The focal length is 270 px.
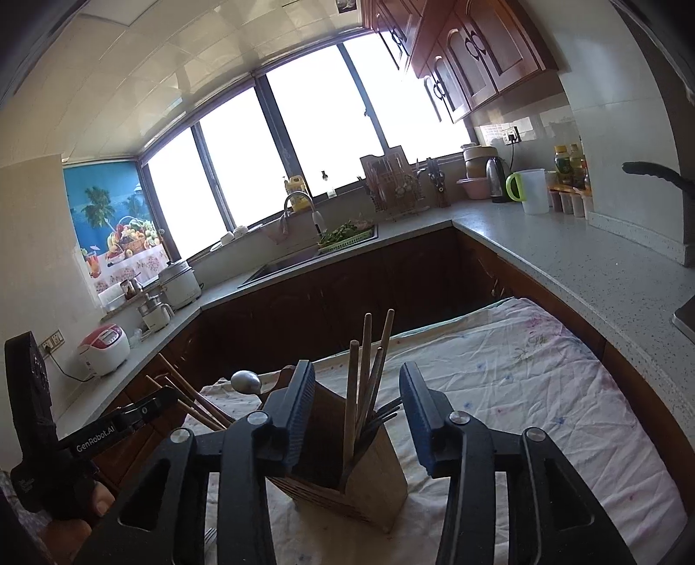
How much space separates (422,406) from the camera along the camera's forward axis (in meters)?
0.08

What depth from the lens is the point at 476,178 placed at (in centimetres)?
122.0

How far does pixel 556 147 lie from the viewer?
69.2 centimetres

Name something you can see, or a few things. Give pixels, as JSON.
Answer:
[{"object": "kitchen counter", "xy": [586, 247]}]

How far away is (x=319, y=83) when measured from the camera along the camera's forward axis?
1.45m

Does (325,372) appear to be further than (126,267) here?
No

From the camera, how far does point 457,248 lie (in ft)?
3.69

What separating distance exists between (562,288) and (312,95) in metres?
1.94

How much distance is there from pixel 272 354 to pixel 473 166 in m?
1.54

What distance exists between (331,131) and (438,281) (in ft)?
4.21

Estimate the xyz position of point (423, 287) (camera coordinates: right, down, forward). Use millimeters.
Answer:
(330, -52, 1226)

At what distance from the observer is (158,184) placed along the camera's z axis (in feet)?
5.84

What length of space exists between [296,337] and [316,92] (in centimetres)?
168.3

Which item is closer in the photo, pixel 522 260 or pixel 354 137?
pixel 522 260

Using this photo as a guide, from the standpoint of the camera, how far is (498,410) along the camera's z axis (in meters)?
0.29

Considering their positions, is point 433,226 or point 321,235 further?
point 321,235

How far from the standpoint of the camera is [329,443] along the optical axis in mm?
220

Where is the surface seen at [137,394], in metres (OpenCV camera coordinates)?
(-0.919, 0.407, 0.806)
